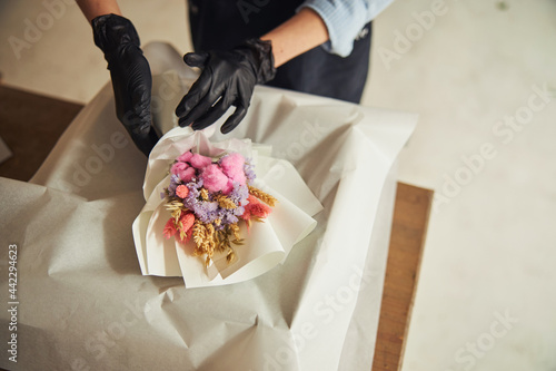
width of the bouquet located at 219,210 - 26 cm
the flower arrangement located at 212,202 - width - 15 cm
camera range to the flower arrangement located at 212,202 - 71 cm
